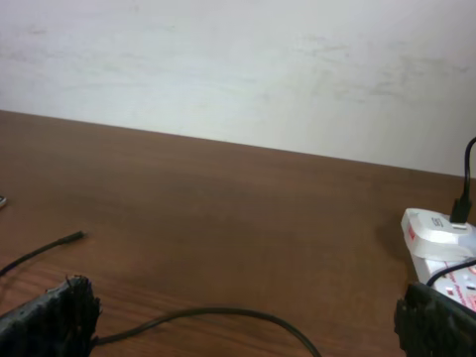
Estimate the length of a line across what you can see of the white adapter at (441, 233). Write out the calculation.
Real size ≈ 5.1 cm
Edges: (437, 260), (445, 215)
Size in the image = √((445 − 437)² + (260 − 215)²) = 46 px
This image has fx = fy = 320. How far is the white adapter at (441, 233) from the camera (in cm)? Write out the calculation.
Distance = focal length × real size ÷ size in the image = 320 × 5.1 ÷ 46 = 35.5 cm
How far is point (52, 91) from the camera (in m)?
0.672
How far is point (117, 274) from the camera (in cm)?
32.3
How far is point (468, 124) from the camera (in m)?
0.546
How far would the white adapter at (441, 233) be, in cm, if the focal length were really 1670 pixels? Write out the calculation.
Distance = focal length × real size ÷ size in the image = 1670 × 5.1 ÷ 46 = 185.2 cm
